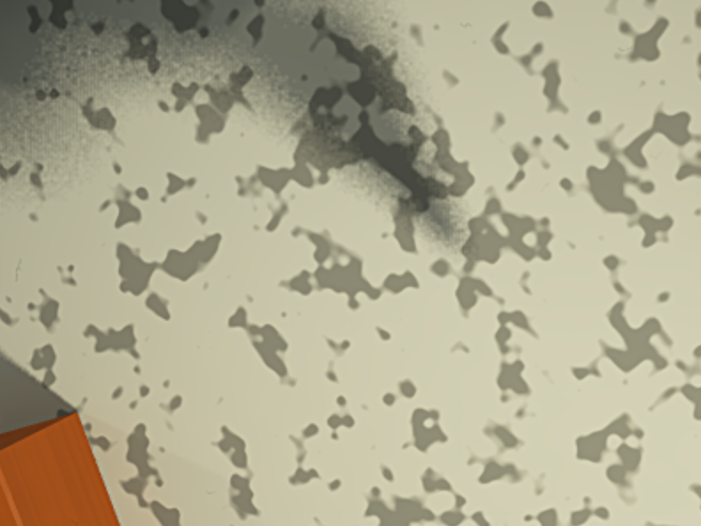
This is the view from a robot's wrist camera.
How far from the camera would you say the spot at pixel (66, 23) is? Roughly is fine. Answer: 7 inches
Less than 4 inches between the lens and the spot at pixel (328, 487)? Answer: no
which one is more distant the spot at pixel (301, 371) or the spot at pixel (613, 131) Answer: the spot at pixel (301, 371)
